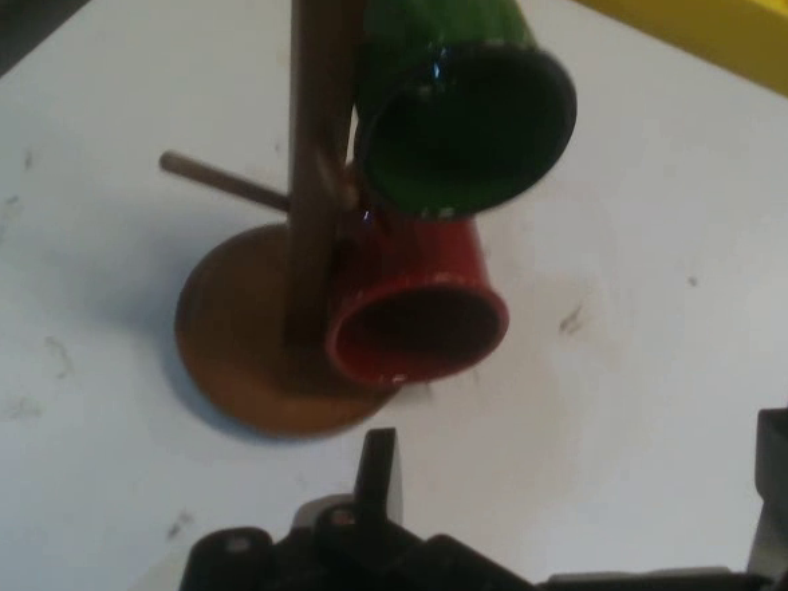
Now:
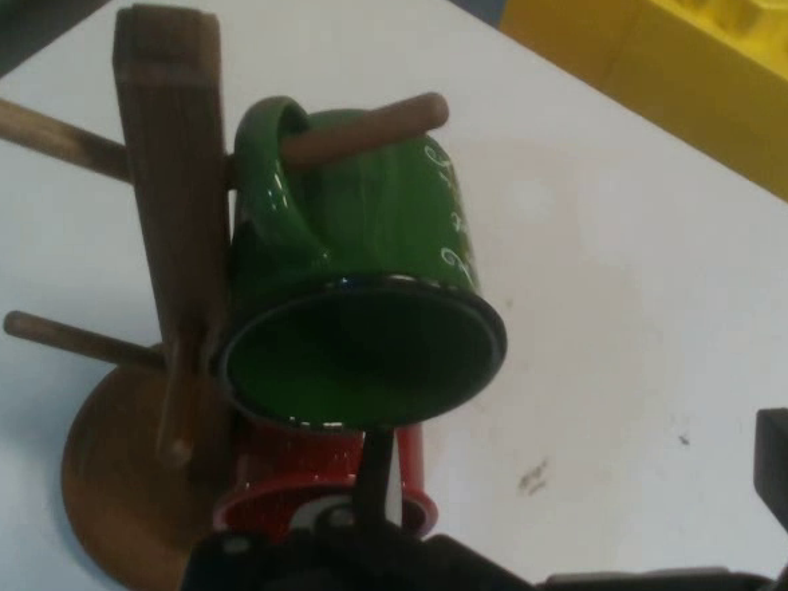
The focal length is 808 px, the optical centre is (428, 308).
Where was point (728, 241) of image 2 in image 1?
[707, 118]
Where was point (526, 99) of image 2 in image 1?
hidden
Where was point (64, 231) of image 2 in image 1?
[131, 153]
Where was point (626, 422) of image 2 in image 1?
[641, 271]
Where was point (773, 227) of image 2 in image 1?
[745, 103]
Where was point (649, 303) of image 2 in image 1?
[647, 174]
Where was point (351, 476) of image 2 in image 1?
[437, 275]
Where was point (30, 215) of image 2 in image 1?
[97, 142]
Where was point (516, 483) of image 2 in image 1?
[557, 326]
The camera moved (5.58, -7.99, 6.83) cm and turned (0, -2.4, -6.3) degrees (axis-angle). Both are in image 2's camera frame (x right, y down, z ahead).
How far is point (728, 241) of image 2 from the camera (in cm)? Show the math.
Same point in image 1: (707, 118)
Lens distortion: small
With the camera's turn undone = (707, 118) rotated by (0, 2.4, 6.3) degrees = (765, 149)
Disparity in y = 149 − 241 = -92 px
Pixels from centre = 149 − 308 = -159 px
Depth = (focal length × move down − pixels from centre × move ahead) ÷ disparity = (808 × (-7.99) − (-159) × 6.83) ÷ (-92) = (-6455.92 − (-1085.97)) ÷ (-92) = -5369.95 ÷ (-92) = 58.4 cm
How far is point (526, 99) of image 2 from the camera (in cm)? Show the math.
Same point in image 1: hidden, so can't triangulate
Depth ≈ 62.7 cm
